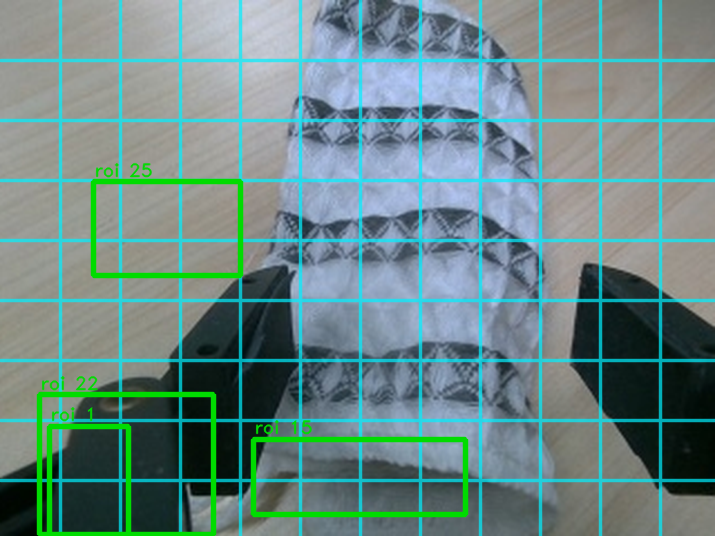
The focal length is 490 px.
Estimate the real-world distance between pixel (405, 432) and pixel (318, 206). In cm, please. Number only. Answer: 6.4
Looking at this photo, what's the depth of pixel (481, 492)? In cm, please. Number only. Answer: 11.6
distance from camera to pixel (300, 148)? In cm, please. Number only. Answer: 13.9
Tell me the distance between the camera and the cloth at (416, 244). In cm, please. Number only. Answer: 11.8
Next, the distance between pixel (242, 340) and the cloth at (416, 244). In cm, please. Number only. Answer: 5.7
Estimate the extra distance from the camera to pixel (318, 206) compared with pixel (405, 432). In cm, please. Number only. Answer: 3.4
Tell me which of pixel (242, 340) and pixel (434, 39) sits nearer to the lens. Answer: pixel (242, 340)
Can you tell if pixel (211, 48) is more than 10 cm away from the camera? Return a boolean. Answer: True
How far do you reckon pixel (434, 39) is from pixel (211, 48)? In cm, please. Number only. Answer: 10.5
